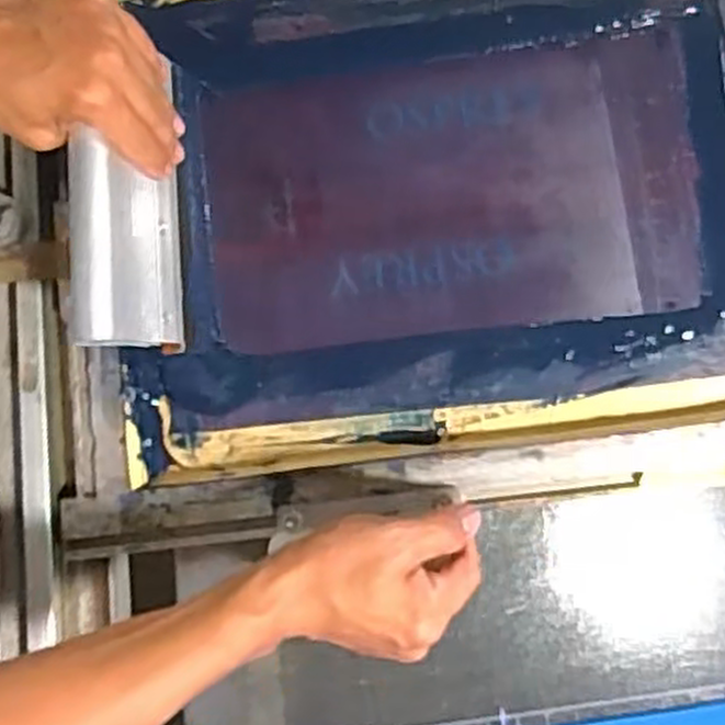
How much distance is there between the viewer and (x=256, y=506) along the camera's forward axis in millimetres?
578

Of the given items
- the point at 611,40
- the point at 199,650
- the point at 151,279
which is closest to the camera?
the point at 199,650

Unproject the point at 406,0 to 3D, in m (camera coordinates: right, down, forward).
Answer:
(0.031, -0.261, 0.572)

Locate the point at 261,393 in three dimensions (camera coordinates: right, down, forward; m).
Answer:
(-0.068, 0.017, 0.598)

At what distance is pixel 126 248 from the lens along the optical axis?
48.0 cm

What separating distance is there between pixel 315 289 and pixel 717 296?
0.271 metres

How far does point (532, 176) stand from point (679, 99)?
0.115 metres

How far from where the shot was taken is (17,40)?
426 mm

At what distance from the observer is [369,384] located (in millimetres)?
584

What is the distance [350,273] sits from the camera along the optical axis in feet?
1.916

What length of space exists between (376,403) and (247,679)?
0.202 meters

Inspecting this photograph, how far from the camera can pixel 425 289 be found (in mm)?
578

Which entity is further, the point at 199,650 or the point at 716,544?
the point at 716,544

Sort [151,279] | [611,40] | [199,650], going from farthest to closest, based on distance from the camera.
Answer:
[611,40], [151,279], [199,650]

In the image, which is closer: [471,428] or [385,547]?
[385,547]

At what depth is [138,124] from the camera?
476 millimetres

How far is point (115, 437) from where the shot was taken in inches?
23.14

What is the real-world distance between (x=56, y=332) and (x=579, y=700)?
0.427 m

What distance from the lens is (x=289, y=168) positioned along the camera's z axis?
1.924ft

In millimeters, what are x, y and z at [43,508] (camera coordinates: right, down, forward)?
(-207, 89, 595)

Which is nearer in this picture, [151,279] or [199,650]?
[199,650]

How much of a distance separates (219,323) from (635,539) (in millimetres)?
322

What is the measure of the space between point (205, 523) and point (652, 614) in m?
0.306
